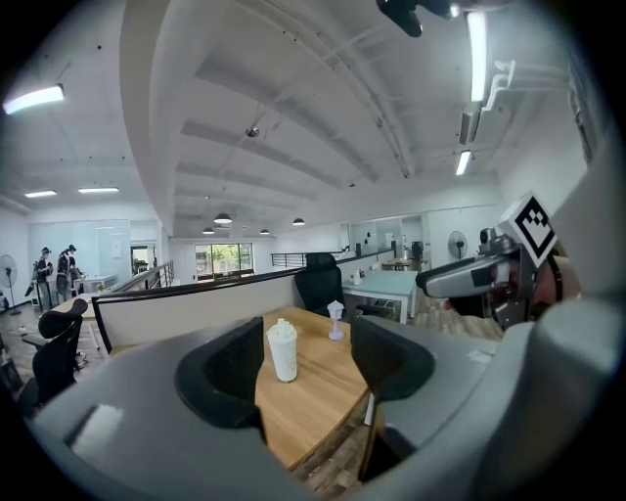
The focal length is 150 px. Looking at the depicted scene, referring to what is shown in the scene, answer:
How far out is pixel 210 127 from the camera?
219.5cm

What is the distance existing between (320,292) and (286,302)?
0.319 m

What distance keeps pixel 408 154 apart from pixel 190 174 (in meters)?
6.102

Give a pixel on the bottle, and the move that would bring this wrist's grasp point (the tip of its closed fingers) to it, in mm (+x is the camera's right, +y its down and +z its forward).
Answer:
[283, 349], offset (-86, 248, 275)

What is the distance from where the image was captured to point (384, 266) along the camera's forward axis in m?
3.268

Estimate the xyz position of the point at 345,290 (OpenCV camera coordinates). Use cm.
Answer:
(39.5, 45.2, 154.6)

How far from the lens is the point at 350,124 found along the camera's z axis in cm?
252.2

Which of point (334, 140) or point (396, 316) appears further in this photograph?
point (334, 140)

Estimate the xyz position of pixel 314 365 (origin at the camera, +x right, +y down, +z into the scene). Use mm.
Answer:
(19, 448, 478)

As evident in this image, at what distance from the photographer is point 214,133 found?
2.375 metres

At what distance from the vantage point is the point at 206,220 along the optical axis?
18.482ft

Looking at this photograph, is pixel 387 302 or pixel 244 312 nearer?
pixel 244 312

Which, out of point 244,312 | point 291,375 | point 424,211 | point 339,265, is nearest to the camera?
point 291,375

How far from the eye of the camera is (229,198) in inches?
203.60

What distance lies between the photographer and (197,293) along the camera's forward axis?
0.694 meters

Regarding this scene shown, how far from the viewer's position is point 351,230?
588.6 centimetres

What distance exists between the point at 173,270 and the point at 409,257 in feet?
29.461

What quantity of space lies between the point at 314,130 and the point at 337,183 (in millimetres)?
3369
